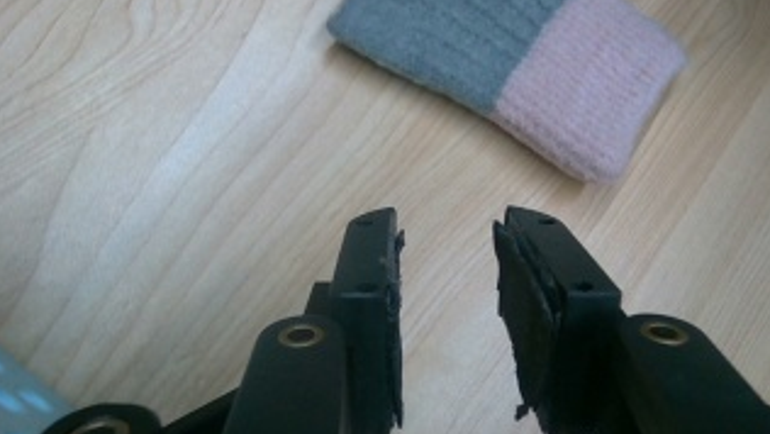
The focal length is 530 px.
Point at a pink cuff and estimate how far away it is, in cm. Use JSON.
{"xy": [603, 62], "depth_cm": 20.7}
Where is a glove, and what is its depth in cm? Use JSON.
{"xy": [529, 45], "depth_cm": 20.3}
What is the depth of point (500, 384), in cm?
17.9
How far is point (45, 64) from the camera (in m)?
0.167
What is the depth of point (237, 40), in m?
0.184
